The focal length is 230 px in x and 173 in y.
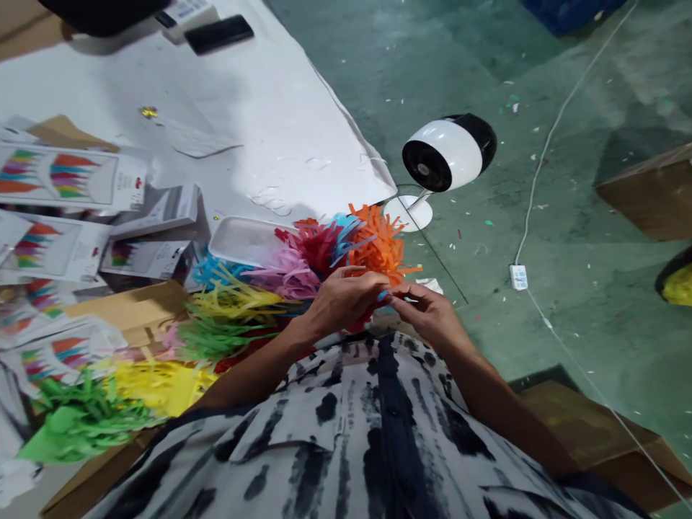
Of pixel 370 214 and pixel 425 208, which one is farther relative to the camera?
pixel 425 208

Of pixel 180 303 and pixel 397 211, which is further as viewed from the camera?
pixel 397 211

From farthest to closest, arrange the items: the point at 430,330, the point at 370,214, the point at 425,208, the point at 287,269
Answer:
the point at 425,208 → the point at 370,214 → the point at 287,269 → the point at 430,330

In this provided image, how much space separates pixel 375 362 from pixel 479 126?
0.778 metres

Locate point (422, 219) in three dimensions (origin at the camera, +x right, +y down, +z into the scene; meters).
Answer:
(0.444, -0.306, 1.324)

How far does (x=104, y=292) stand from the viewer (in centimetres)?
46.1

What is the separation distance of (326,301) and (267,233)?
1.007 feet

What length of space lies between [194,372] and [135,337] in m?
0.186

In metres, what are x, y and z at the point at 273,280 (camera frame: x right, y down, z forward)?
(-0.154, 0.060, 0.476)

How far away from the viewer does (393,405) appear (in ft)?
0.838

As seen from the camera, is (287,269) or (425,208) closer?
(287,269)

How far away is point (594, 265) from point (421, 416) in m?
1.954

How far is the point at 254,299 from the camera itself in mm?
438

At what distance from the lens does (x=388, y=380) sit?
1.043 feet

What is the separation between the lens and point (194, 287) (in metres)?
0.495

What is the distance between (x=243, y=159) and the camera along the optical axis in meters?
0.543

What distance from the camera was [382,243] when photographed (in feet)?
1.667

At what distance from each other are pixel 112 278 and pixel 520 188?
6.445 feet

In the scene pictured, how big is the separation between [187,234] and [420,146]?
0.672 metres

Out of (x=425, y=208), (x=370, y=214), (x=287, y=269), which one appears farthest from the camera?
(x=425, y=208)

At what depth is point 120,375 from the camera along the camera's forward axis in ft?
1.619

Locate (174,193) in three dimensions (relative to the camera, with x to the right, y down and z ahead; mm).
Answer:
(-385, -194, 504)

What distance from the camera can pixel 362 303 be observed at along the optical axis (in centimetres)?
29.8
